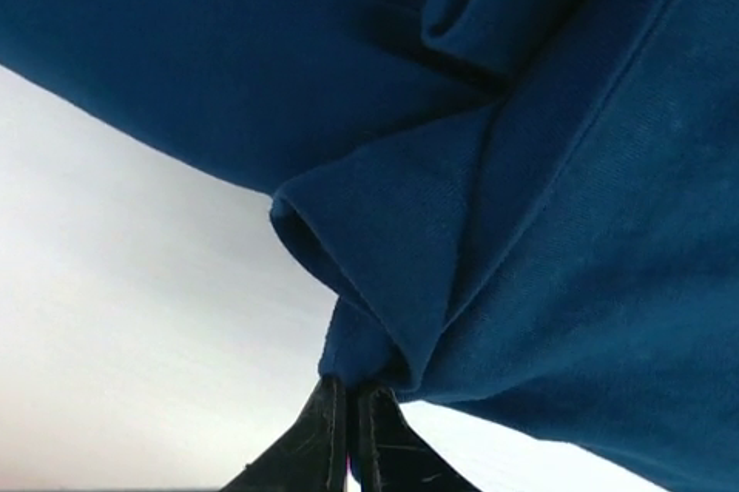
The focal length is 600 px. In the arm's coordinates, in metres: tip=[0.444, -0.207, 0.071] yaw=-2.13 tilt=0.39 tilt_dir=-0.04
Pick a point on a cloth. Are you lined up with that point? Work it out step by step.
Cloth: pixel (546, 150)
Going straight down, the gripper lands at: (389, 287)
Gap right in the picture ≈ 0.037 m
Gap up in the picture ≈ 0.055 m
Picture right, in the arm's axes = (cos(yaw), sin(yaw)) = (cos(-2.13), sin(-2.13)) = (-0.531, -0.848)
Picture up, in the arm's axes = (-sin(yaw), cos(yaw)) = (0.848, -0.531)
Move = gap right * picture right + gap up * picture up = 0.037 * (-0.531, -0.848) + 0.055 * (0.848, -0.531) = (0.027, -0.061) m
Goal = tip + move = (0.444, -0.207) + (0.027, -0.061) = (0.471, -0.268) m
Distance to move = sqrt(0.027^2 + (-0.061)^2) = 0.067 m
Lined up (within 0.02 m)? 0.067 >= 0.02, so no
